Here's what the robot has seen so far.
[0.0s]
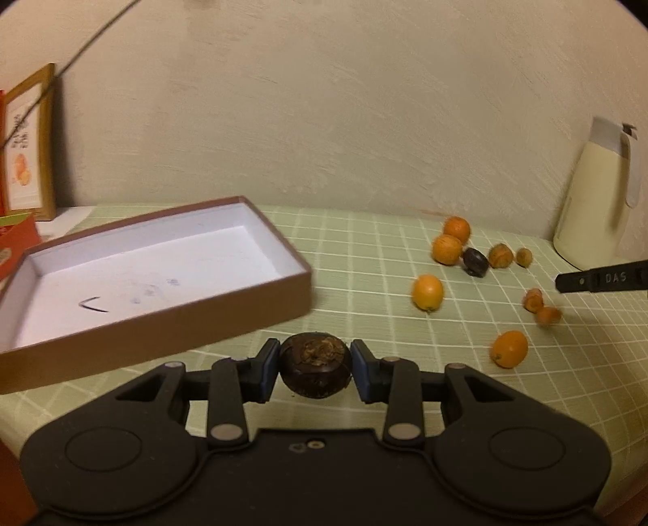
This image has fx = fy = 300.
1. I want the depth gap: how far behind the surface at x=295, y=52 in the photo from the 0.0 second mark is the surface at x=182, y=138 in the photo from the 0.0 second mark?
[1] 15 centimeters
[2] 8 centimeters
2
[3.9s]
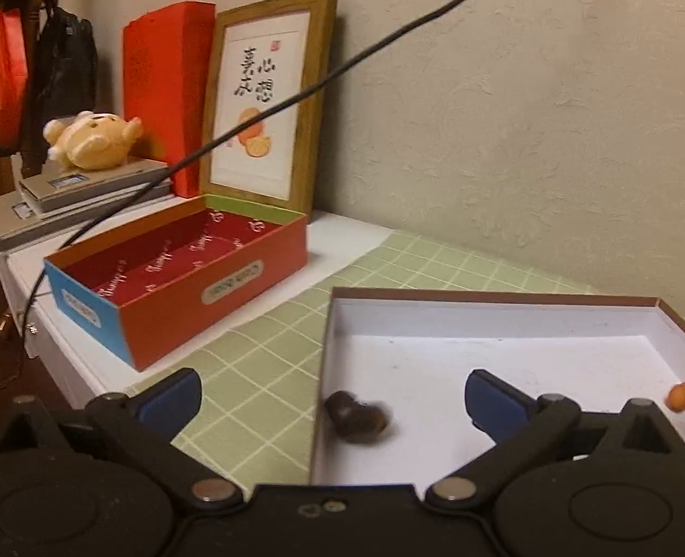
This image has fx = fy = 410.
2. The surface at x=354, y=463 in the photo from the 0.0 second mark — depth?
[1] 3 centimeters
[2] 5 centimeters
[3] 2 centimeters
2
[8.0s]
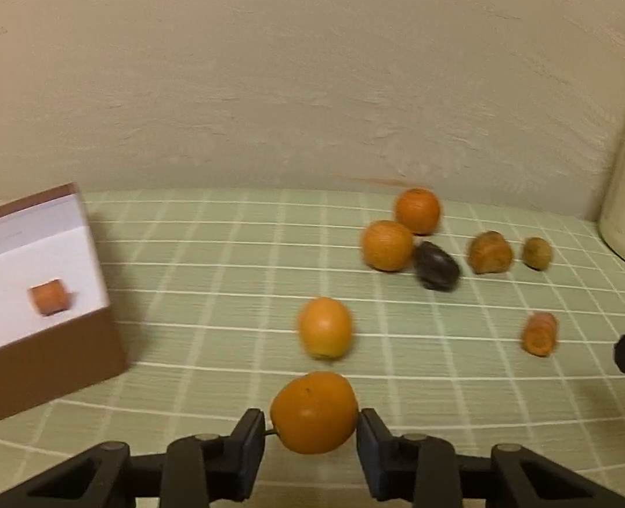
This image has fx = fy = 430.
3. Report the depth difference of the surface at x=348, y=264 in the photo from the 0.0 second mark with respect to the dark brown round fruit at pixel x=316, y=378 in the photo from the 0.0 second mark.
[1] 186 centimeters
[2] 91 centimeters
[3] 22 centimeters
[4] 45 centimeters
3
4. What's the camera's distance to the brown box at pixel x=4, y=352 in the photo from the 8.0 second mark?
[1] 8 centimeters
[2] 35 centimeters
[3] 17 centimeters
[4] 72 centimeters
3
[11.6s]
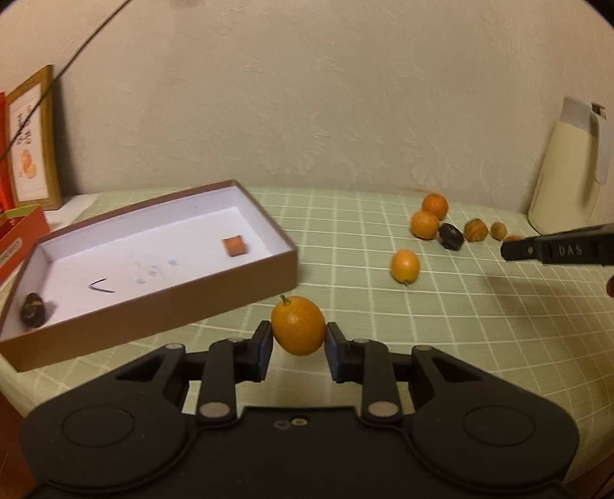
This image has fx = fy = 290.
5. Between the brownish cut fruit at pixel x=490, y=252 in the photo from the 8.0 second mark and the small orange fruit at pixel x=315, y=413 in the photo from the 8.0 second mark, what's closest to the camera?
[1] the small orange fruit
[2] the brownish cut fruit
1
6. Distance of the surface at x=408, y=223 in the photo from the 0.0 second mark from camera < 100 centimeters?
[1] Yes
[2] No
1
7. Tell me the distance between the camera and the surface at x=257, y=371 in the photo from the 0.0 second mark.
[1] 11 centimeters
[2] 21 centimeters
1
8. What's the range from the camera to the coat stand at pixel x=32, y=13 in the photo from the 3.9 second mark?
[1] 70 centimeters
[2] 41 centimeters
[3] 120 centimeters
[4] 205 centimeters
1
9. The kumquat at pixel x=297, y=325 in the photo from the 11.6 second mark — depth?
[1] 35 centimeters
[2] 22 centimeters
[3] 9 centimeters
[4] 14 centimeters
4
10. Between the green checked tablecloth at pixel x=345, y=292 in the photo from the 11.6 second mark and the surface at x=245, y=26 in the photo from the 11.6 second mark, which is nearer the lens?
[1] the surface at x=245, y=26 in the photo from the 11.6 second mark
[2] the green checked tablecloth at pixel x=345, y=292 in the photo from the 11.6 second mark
2
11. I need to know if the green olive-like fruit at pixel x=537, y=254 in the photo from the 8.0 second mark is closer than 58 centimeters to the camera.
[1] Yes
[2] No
1
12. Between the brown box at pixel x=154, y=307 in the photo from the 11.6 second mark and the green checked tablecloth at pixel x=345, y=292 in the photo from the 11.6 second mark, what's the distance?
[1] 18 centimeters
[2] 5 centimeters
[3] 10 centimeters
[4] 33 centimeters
1
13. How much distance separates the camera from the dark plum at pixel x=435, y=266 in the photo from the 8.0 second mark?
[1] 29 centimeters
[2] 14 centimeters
1
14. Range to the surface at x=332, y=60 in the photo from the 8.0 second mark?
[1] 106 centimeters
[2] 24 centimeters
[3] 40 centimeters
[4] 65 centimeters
3
